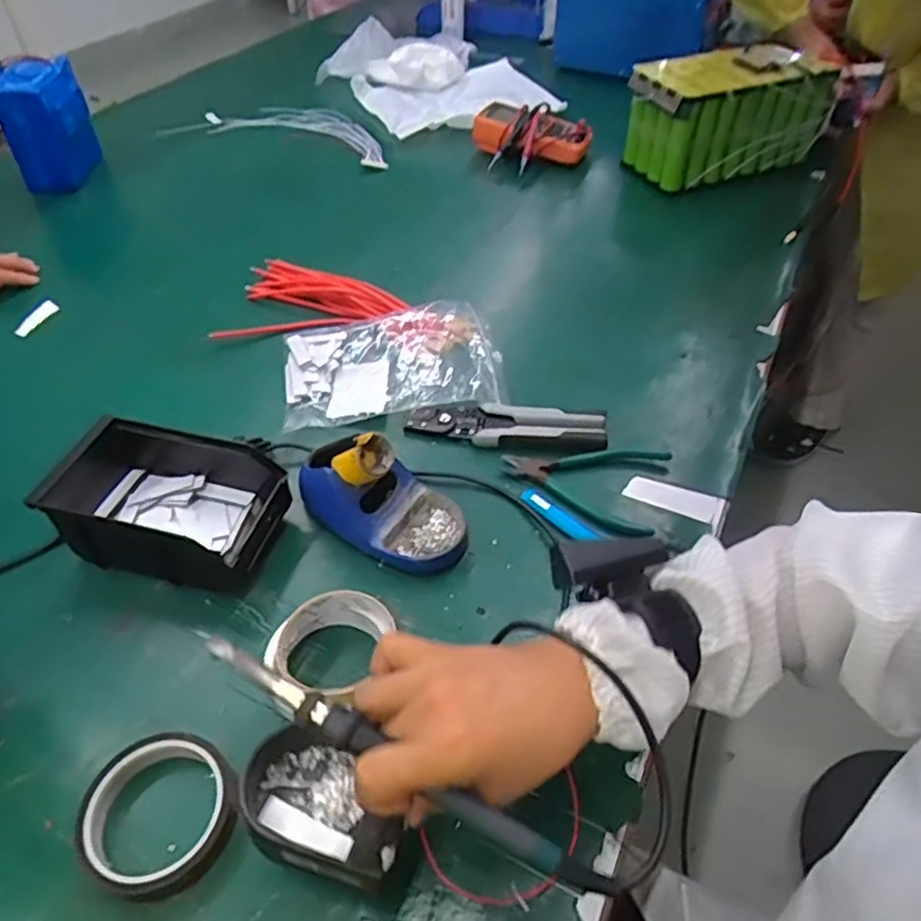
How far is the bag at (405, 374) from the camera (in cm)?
74.4
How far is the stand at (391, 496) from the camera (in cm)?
57.8
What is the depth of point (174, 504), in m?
0.55
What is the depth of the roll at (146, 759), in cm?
43.3
